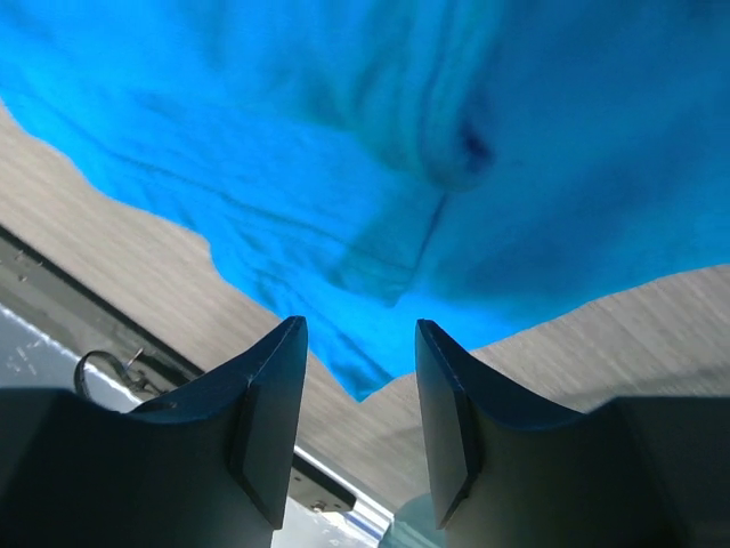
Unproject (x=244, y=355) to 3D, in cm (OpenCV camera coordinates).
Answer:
(-2.9, 1.9, 10.6)

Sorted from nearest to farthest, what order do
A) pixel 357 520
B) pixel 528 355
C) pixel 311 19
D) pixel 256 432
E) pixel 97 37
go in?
pixel 256 432
pixel 311 19
pixel 97 37
pixel 528 355
pixel 357 520

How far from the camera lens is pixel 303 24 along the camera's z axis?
0.109 m

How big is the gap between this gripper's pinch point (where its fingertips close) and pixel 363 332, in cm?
4.0

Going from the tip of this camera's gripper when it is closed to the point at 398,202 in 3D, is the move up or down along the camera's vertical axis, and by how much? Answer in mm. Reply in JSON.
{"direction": "up", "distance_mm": 40}

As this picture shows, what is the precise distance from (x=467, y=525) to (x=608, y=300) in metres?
0.088

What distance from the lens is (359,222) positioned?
0.483 feet

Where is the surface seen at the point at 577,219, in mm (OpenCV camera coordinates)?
(57, -15, 120)

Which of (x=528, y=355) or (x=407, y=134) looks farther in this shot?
(x=528, y=355)

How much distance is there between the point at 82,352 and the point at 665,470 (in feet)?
1.303

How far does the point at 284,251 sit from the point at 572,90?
0.349ft

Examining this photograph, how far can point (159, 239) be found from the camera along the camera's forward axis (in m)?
0.206

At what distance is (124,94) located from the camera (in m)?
0.149

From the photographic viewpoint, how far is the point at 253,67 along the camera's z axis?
12.2 centimetres

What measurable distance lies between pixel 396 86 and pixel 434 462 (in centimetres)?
9.3

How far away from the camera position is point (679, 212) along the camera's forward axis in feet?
0.357

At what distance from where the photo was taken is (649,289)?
129 millimetres

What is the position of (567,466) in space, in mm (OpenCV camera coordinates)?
(20, 19, 45)

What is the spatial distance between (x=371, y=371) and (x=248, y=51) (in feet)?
0.451

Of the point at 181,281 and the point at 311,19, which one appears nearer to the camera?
the point at 311,19

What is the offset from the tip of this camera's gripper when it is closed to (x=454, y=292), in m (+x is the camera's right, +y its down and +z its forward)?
(0.033, -0.011, 0.005)

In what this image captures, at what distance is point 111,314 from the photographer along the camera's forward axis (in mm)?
285

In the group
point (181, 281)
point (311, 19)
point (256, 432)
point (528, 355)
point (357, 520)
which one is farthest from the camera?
point (357, 520)

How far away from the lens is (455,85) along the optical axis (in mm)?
106

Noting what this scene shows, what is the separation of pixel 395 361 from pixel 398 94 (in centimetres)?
11.8

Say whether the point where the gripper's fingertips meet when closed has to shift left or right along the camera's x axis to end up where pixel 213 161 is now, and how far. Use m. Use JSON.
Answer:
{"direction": "left", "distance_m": 0.050}

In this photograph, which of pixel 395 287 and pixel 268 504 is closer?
pixel 268 504
